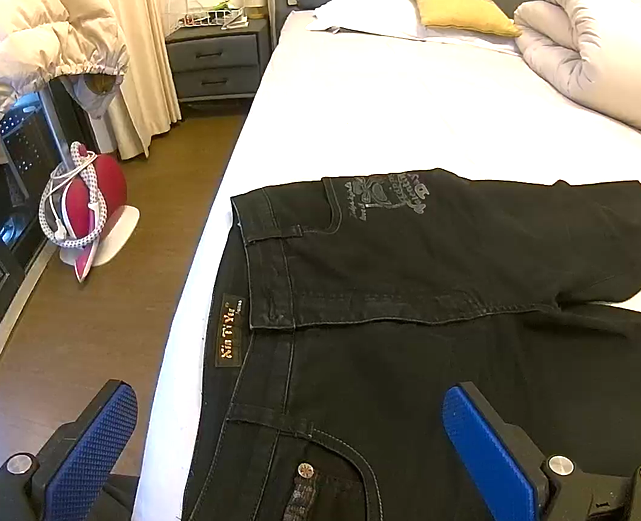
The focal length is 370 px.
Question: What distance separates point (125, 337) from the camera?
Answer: Around 39.3 in

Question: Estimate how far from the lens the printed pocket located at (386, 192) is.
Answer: Around 17.8 in

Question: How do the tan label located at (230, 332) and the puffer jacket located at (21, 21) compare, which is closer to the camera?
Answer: The tan label

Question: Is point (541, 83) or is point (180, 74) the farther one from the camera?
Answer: Point (180, 74)

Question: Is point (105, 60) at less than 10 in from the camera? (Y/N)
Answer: N

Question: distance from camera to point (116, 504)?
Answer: Around 11.0 in

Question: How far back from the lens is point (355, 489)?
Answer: Around 9.2 in

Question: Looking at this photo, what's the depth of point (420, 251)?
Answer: Around 15.4 in

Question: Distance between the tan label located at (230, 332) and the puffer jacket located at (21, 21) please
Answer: Around 33.6 in

